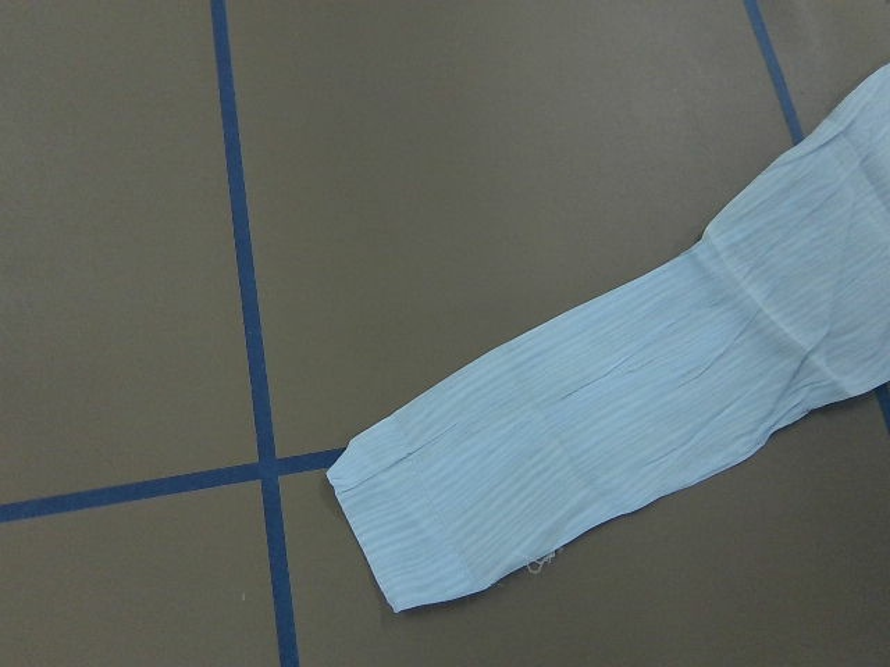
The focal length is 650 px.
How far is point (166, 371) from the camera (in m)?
0.389
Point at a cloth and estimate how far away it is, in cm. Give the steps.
Location: (659, 382)
Edges: (610, 292), (730, 464)
Size in the image = sqrt((730 - 610)**2 + (464 - 292)**2) = 210 px
Physical size ~ 13.2 cm
Depth = focal length * physical size / size in the image = 650 * 13.2 / 210 = 40.9 cm
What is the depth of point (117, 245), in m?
0.406
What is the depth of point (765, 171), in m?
0.462
